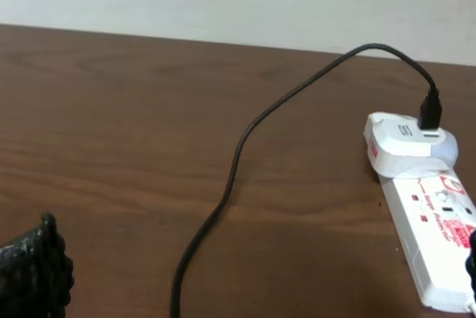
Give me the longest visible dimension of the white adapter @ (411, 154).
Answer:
about 0.15 meters
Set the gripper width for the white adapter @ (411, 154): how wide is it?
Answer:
about 0.06 meters
